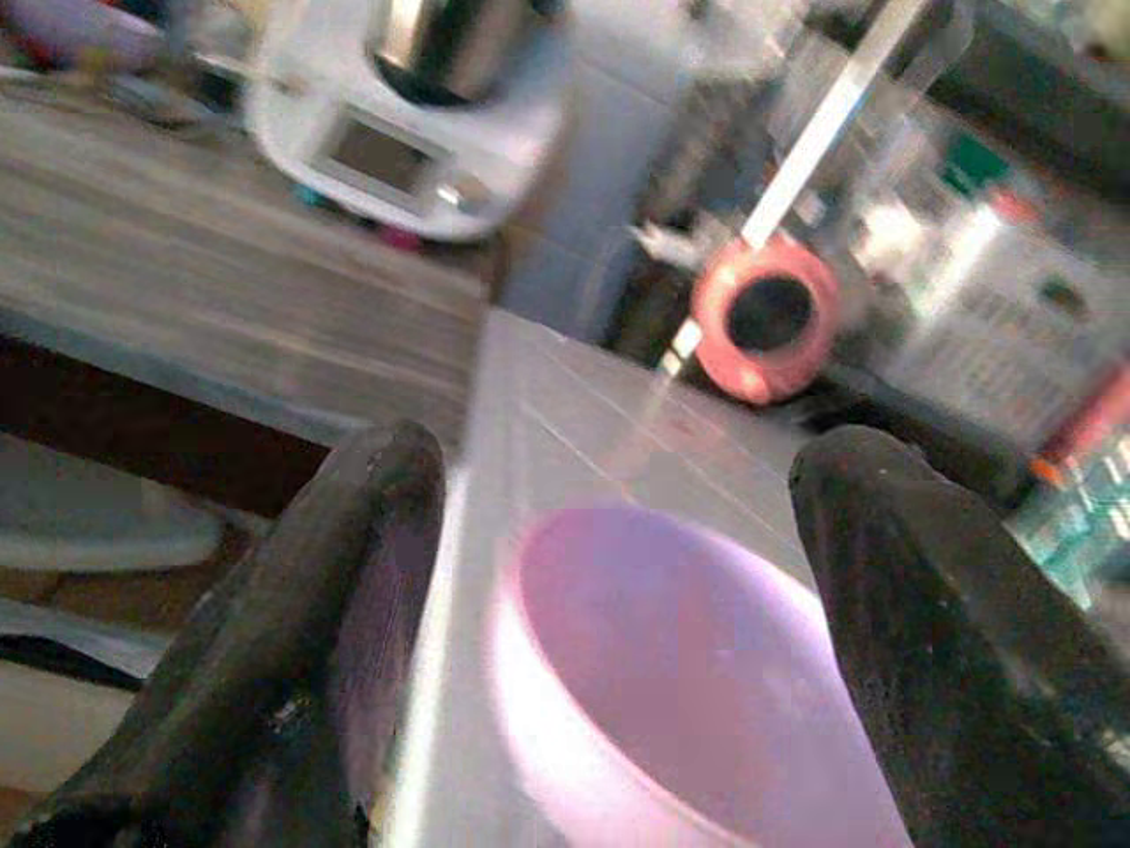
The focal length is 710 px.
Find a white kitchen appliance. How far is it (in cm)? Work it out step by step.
Location: (429, 168)
Edges: (248, 103), (558, 134)
Apparent size = √((558 - 248)² + (134 - 103)²) = 312 px
Actual size ≈ 29.5 cm
Distance from the camera = focal length × actual size / apparent size = 710 × 29.5 / 312 = 67.1 cm
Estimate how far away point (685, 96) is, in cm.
84.6
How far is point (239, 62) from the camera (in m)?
0.81
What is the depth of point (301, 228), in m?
0.60
